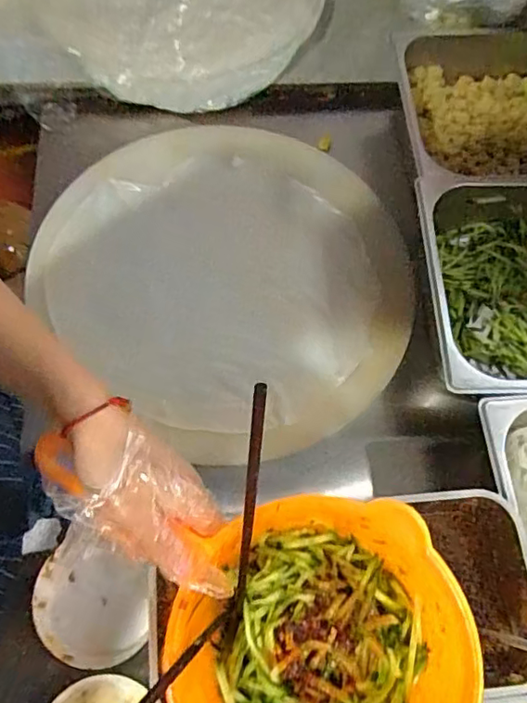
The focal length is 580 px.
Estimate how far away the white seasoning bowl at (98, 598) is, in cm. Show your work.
Endpoints: (81, 528), (81, 670)
True size ≈ 12.9 cm
Size in pixels = 670 - 528 = 142 px
Distance from the camera = focal length · true size / size in pixels = 580 · 12.9 / 142 = 52.7 cm
